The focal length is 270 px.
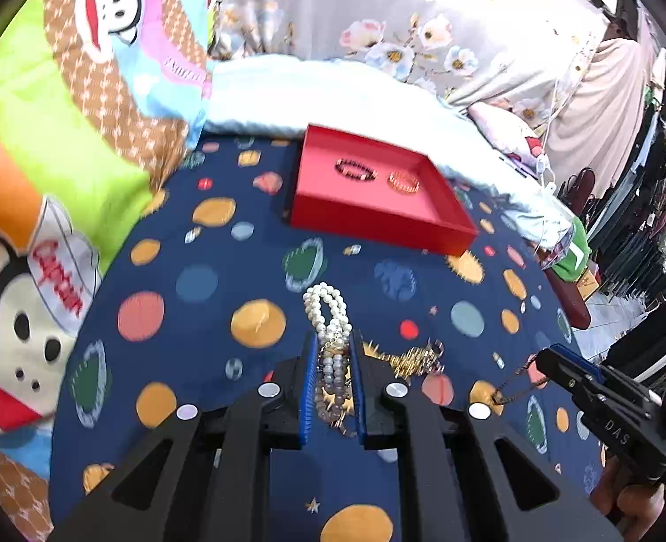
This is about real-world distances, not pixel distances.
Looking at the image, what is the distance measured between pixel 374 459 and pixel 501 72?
1.506m

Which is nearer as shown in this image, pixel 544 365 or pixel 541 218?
pixel 544 365

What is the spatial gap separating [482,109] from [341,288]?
1.271m

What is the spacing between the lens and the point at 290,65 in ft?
2.707

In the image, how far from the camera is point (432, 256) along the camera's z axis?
1.122 feet

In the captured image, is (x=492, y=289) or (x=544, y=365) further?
(x=492, y=289)

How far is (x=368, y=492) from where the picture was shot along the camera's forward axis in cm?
14.9

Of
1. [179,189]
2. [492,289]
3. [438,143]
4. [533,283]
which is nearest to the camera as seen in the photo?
[179,189]

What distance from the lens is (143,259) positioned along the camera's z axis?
226mm

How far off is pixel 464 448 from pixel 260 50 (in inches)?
52.78

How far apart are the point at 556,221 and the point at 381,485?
0.928 metres

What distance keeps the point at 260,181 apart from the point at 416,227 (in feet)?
0.719

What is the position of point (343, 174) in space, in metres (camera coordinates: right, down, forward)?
(0.017, -0.156, 0.420)

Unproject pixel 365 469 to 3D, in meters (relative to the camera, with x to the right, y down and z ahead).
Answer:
(0.024, 0.148, 0.162)

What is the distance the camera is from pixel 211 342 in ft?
0.647

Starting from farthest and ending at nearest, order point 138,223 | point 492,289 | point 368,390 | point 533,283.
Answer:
point 533,283
point 492,289
point 138,223
point 368,390

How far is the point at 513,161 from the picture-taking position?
36.08 inches

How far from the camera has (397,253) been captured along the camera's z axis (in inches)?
12.82

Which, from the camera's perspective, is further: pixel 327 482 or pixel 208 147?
pixel 208 147

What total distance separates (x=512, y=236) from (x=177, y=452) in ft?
1.984

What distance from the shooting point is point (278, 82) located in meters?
0.633

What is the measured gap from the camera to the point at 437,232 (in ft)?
1.039

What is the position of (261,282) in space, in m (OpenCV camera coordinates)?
(-0.067, 0.011, 0.249)
